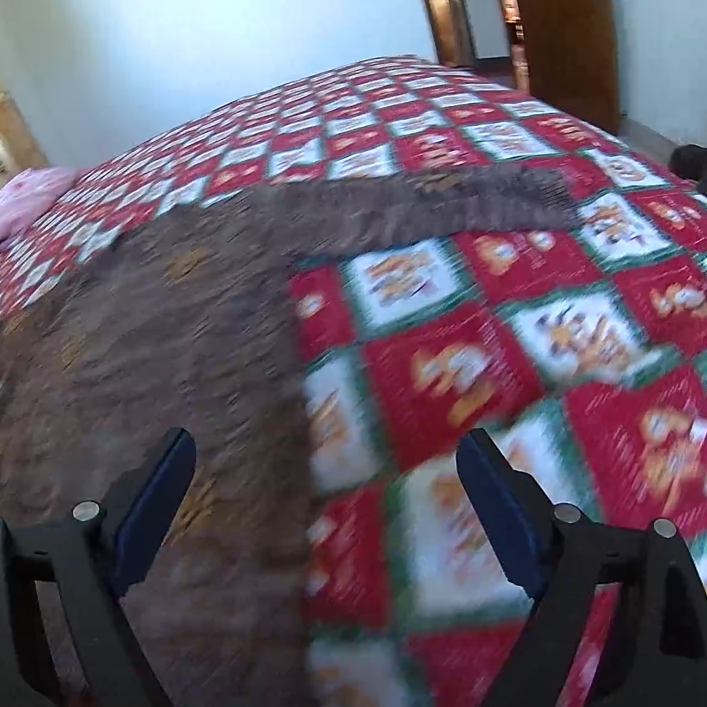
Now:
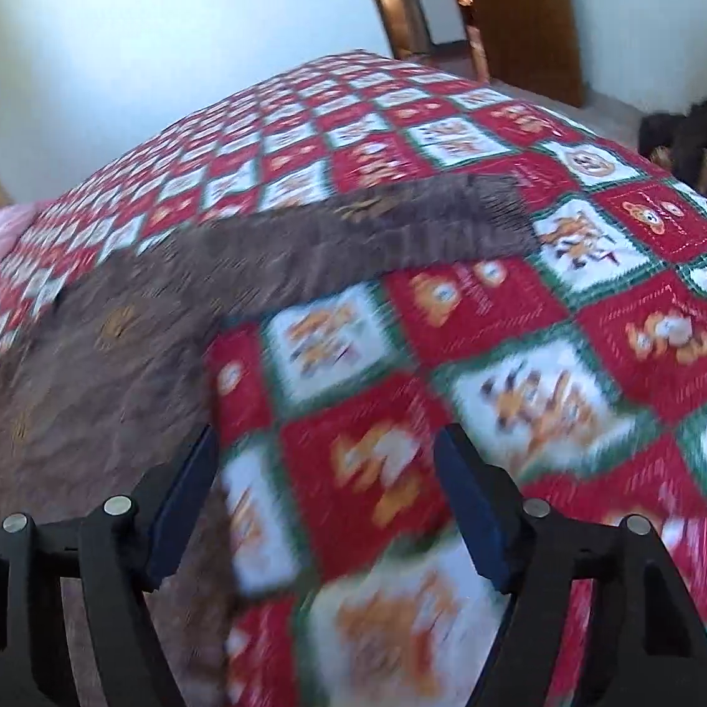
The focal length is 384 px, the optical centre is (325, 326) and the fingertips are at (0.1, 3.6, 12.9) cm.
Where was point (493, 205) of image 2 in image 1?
[545, 187]
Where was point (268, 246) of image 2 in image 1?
[344, 205]
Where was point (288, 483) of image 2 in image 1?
[370, 389]
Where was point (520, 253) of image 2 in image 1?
[565, 228]
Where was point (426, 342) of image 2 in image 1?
[490, 285]
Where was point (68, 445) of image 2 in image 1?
[129, 364]
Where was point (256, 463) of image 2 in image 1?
[339, 373]
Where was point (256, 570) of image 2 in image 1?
[336, 467]
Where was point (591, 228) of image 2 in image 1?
[623, 216]
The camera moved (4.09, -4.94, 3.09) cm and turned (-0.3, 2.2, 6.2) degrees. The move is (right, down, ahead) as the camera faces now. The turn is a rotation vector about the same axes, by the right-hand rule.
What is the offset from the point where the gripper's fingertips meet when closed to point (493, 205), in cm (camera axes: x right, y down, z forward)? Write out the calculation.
In image 1: (545, 187)
Lens distortion: too large to triangulate
Estimated depth: about 25.0 cm
Right of the camera: about 12.2 cm
Down from the camera: about -8.8 cm
Offset = (right, down, depth) - fingertips = (12.2, -8.8, 25.0) - (0.1, 3.6, 12.9) = (12.1, -12.4, 12.1) cm
Would closing now pinch that exact spot? no
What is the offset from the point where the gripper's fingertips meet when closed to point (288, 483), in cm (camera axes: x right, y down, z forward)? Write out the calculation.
In image 1: (370, 389)
Lens distortion: too large to triangulate
Estimated depth: about 18.8 cm
Right of the camera: about -1.9 cm
Down from the camera: about 8.2 cm
Offset = (right, down, depth) - fingertips = (-1.9, 8.2, 18.8) - (0.1, 3.6, 12.9) = (-2.0, 4.6, 5.9) cm
Would closing now pinch that exact spot? no
